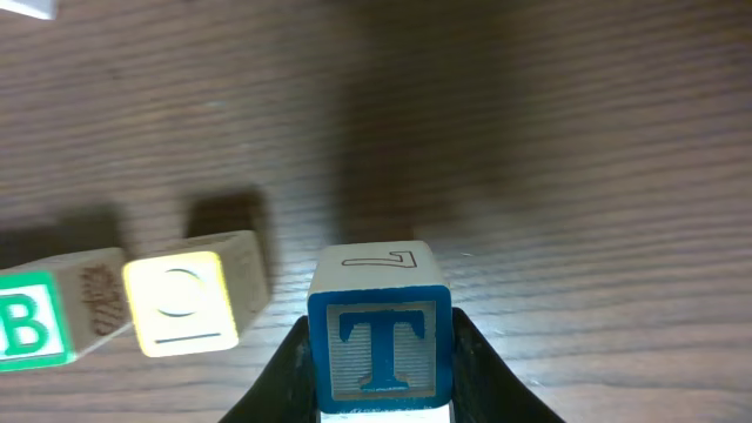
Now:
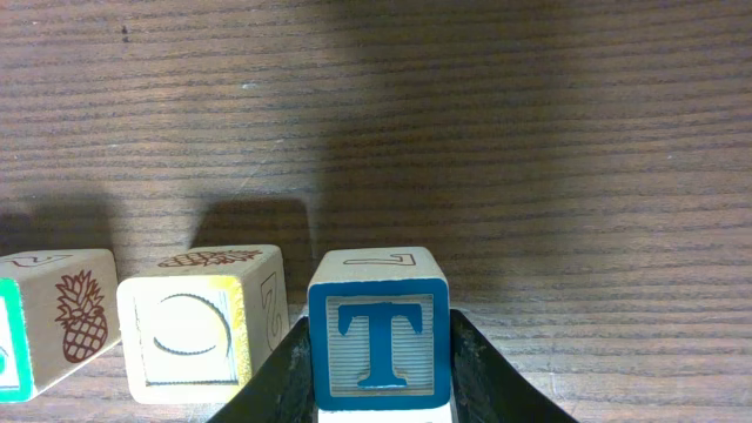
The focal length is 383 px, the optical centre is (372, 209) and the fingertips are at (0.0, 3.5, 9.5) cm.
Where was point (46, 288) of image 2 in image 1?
[73, 278]
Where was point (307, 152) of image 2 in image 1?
[269, 151]
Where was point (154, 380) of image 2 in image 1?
[161, 338]
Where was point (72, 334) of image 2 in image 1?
[97, 314]
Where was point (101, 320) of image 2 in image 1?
[118, 303]
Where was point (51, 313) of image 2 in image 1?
[78, 296]
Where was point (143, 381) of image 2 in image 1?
[153, 340]
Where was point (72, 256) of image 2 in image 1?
[91, 254]
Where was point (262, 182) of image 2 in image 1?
[235, 180]
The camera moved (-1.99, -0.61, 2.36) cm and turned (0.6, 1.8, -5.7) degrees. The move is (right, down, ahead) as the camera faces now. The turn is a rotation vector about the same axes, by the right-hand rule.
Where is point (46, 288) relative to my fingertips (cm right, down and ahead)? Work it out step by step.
Match in image 1: (73, 278)
Lens distortion: small
With the camera's turn undone = (73, 278) rotated by (-0.6, -1.8, 5.7) degrees = (47, 252)
Disparity in y = 252 - 288 = -36 px
Pixels from centre = 252 - 209 = 43 px
Depth = (focal length * move down - pixels from centre * move ahead) / disparity = (383 * (-0.61) - 43 * 2.36) / (-36) = (-233.63 - 101.48) / (-36) = -335.11 / (-36) = 9.3 cm
Right of the camera = (x - centre x) * depth / focal length = (46 - 372) * 9.3 / 383 = -7.9 cm
Down from the camera = (y - centre y) * depth / focal length = (288 - 209) * 9.3 / 383 = 1.9 cm
From the fingertips = (right, down, depth) - fingertips = (-7.9, 1.9, 9.3) - (0.0, 3.5, 9.5) = (-7.9, -1.6, -0.2) cm
Between the fingers? no
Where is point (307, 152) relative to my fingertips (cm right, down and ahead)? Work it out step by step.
Match in image 1: (269, 151)
Lens distortion: small
With the camera's turn undone = (269, 151) rotated by (-0.6, -1.8, 5.7) degrees = (262, 144)
Disparity in x = 262 - 307 = -45 px
Pixels from centre = 262 - 372 = -110 px
Depth = (focal length * move right - pixels from centre * move ahead) / disparity = (383 * (-1.99) - (-110) * 2.36) / (-45) = (-762.17 - (-259.6)) / (-45) = -502.57 / (-45) = 11.2 cm
Right of the camera = (x - centre x) * depth / focal length = (307 - 372) * 11.2 / 383 = -1.9 cm
Down from the camera = (y - centre y) * depth / focal length = (152 - 209) * 11.2 / 383 = -1.7 cm
From the fingertips = (right, down, depth) - fingertips = (-1.9, -1.7, 11.2) - (0.0, 3.5, 9.5) = (-1.9, -5.2, 1.7) cm
Between the fingers? no
